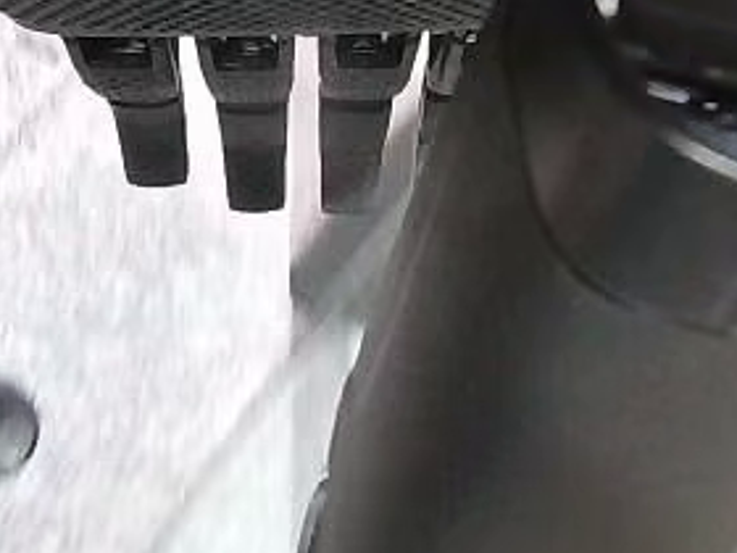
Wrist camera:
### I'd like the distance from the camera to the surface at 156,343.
53.2 cm or so.

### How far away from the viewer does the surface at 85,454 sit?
Its depth is about 50.3 cm.

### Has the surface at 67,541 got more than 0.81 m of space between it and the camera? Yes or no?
no

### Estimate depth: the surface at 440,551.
The depth is 6.9 cm.

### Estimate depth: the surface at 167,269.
Its depth is about 54.1 cm.

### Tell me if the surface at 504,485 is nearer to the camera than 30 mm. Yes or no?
no

